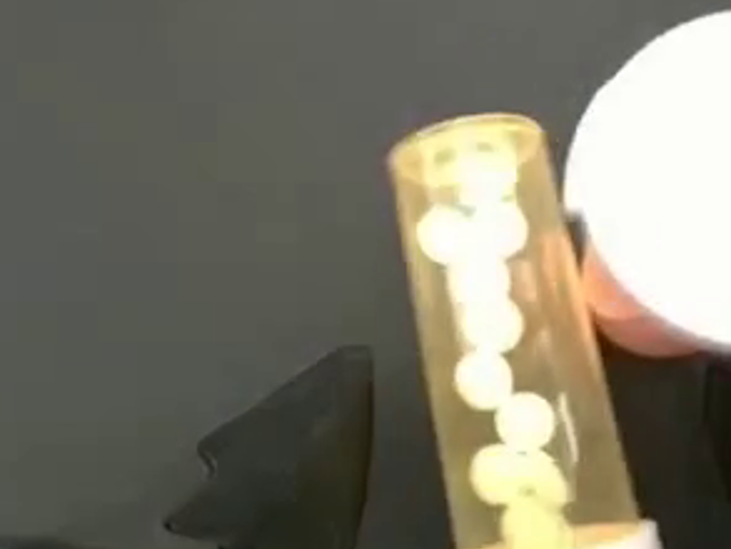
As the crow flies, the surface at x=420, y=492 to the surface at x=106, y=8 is 9.8 cm.
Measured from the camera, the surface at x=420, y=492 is 12.1 cm away.
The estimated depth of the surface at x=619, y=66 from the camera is 12.2 cm.
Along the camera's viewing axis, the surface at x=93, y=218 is 13.9 cm out.
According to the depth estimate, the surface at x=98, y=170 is 14.0 cm from the camera.
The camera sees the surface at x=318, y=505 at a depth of 8.1 cm.
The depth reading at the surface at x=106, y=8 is 14.5 cm.
